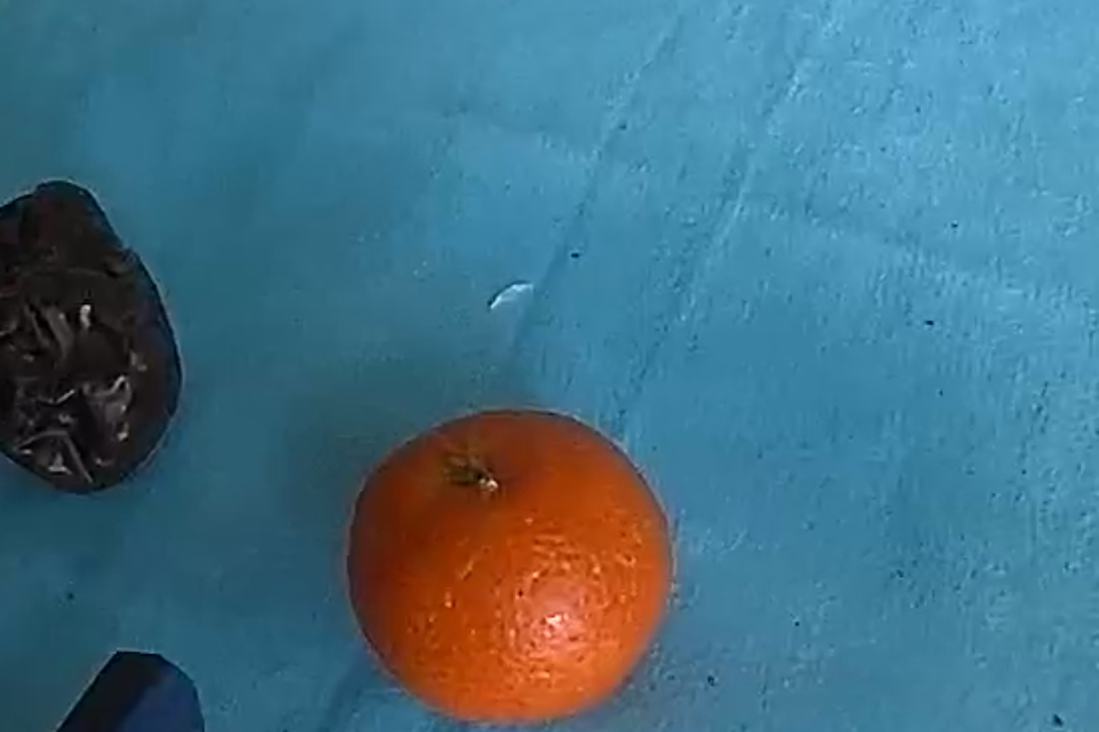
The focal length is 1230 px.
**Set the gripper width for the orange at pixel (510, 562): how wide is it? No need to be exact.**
Maybe 4 cm.

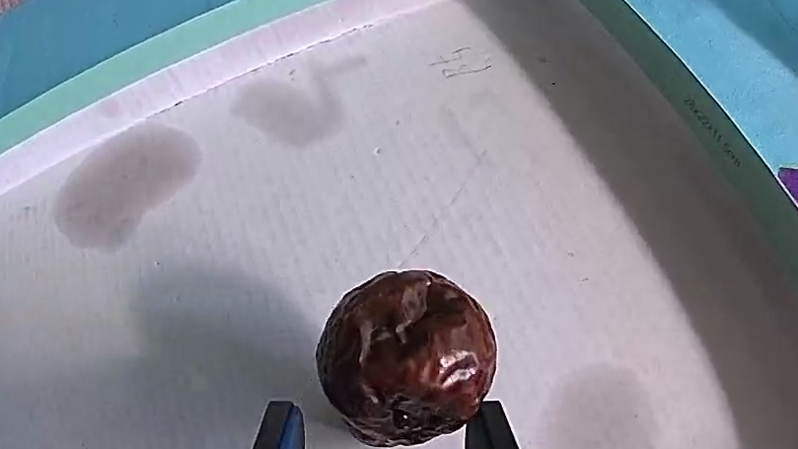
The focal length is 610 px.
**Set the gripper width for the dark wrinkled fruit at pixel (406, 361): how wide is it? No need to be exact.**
Maybe 4 cm.

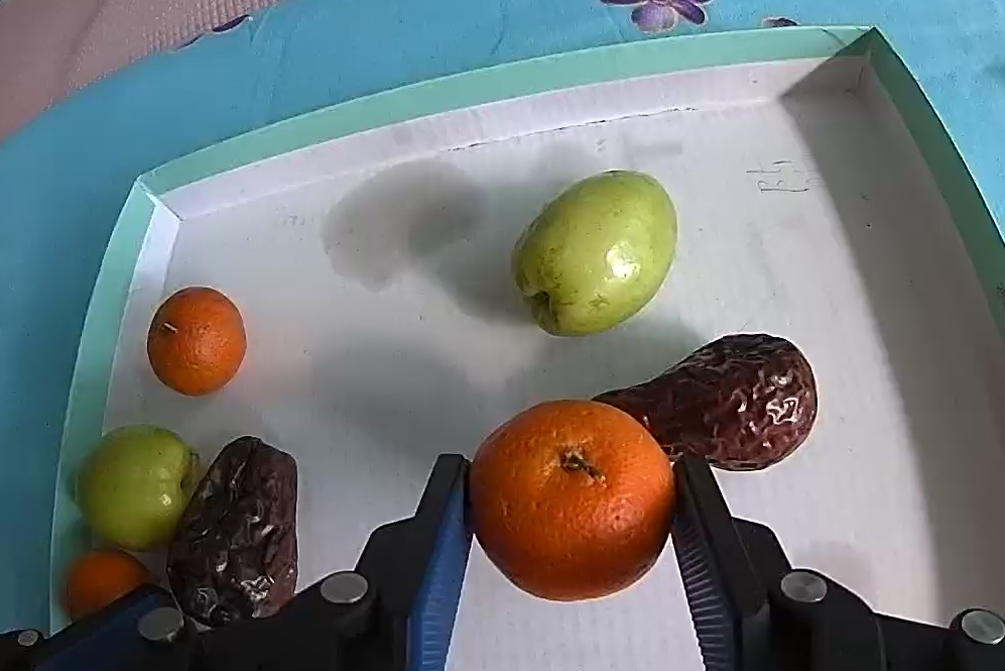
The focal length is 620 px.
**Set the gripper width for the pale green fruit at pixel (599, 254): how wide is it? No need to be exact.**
Maybe 5 cm.

